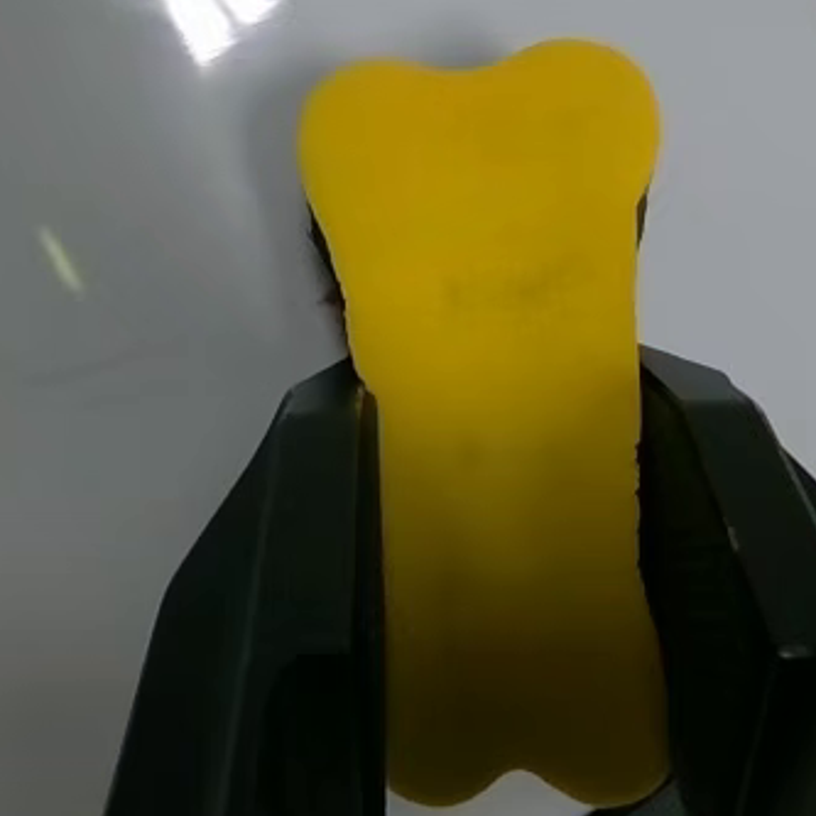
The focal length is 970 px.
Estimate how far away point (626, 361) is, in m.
0.09
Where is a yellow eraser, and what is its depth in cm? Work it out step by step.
Position in the image: (471, 192)
Opposite edges: (478, 70), (487, 786)
Size in the image = √((487 − 478)² + (786 − 70)²) = 716 px
True size ≈ 6.7 cm
Distance from the camera = focal length × true size / size in the image = 970 × 6.7 / 716 = 9.1 cm
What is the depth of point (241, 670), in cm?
6.2
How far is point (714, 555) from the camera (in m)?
0.07
